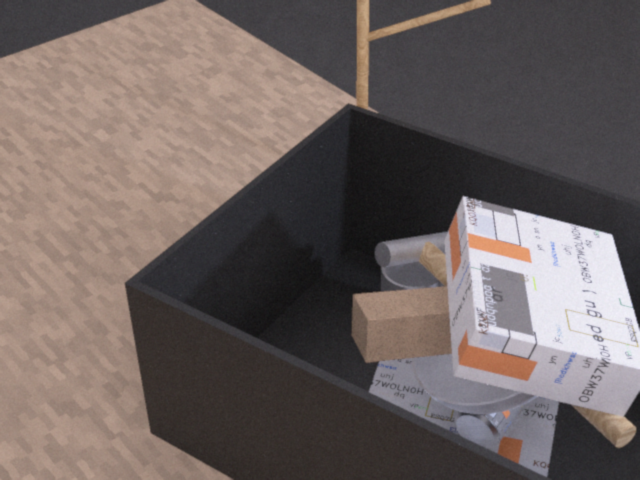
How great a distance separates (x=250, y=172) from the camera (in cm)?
157.8

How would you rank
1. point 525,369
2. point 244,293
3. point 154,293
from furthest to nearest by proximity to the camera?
point 244,293 → point 154,293 → point 525,369

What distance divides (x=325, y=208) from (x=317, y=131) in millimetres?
116

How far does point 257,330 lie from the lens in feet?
4.242

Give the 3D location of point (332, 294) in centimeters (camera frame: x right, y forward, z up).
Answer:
(1.6, 135.8, -6.9)

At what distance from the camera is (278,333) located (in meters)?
1.304

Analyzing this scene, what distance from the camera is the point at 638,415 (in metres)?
1.191

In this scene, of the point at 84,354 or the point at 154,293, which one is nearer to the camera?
the point at 154,293

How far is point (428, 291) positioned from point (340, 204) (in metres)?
0.287

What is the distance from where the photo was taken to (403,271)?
4.258ft

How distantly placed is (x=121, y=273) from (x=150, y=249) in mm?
59

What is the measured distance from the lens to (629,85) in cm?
296.0

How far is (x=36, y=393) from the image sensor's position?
123.7 centimetres

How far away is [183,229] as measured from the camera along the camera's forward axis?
147.4cm

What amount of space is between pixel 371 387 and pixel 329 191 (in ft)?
0.827

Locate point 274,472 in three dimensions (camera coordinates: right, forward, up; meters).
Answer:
(-0.046, 1.077, -0.234)

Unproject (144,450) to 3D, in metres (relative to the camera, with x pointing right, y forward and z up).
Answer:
(-0.191, 1.168, -0.229)

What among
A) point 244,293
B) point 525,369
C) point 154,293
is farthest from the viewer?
point 244,293

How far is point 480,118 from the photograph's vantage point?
9.321 feet

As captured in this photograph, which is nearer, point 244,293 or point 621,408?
point 621,408

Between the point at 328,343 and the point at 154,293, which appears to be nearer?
the point at 154,293

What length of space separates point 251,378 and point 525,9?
256.6 cm

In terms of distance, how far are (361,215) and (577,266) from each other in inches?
15.29
